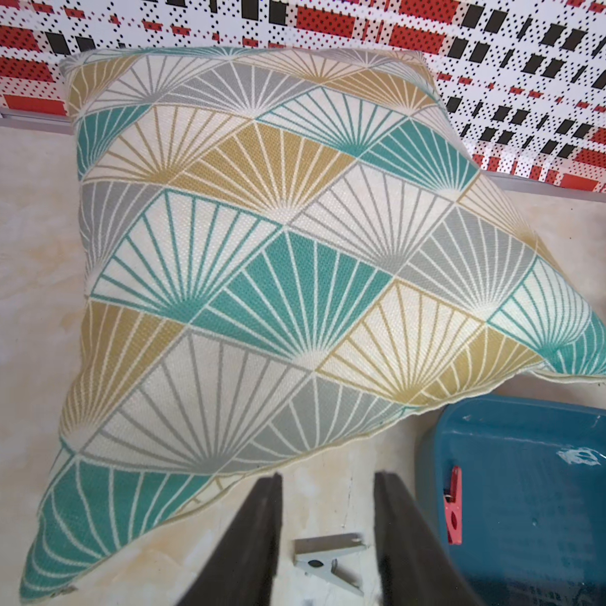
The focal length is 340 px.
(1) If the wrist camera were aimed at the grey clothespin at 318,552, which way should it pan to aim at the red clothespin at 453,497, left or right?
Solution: right
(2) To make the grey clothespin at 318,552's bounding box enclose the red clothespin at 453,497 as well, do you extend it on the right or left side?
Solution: right
